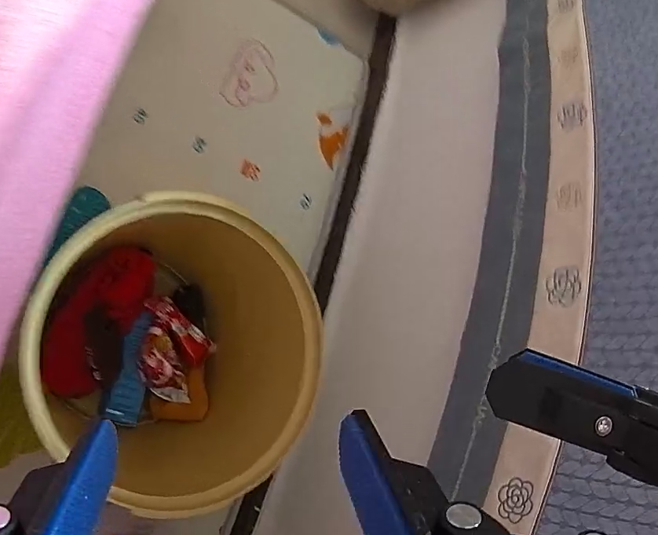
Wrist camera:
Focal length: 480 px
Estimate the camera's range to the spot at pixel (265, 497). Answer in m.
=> Roughly 0.68 meters
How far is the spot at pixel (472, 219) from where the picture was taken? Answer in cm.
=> Roughly 60 centimeters
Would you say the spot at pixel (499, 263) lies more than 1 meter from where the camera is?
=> No
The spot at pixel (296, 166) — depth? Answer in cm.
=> Roughly 81 centimeters
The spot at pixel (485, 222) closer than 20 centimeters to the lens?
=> No
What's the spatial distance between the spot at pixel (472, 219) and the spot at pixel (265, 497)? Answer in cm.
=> Roughly 50 centimeters
